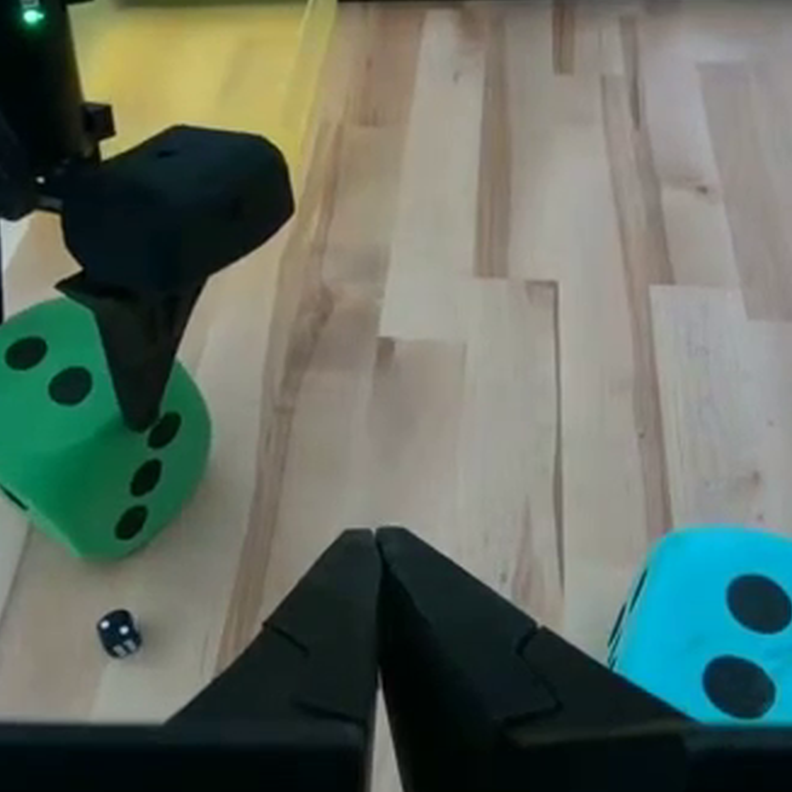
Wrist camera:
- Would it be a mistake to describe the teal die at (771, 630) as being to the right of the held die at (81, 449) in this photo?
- No.
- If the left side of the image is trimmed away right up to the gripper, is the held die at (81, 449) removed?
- Yes.
